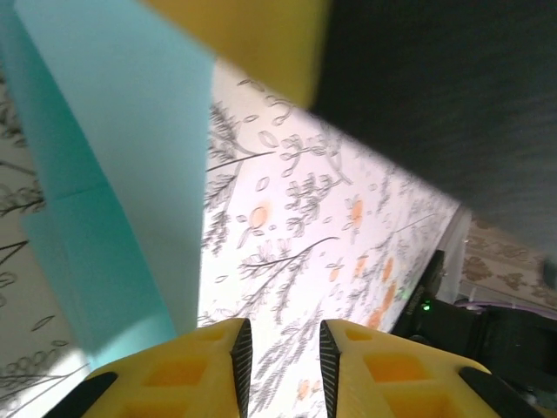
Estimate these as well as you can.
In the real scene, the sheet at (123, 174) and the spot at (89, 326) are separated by 1.7 inches, point to point.
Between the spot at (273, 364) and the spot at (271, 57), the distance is 6.9 inches.
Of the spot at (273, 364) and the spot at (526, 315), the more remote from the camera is the spot at (526, 315).
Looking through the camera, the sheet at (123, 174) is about 3.5 inches away.
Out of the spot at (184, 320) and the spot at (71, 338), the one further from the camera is the spot at (184, 320).
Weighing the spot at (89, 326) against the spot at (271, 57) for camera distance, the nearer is the spot at (271, 57).
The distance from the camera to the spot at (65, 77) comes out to 2.9 inches.
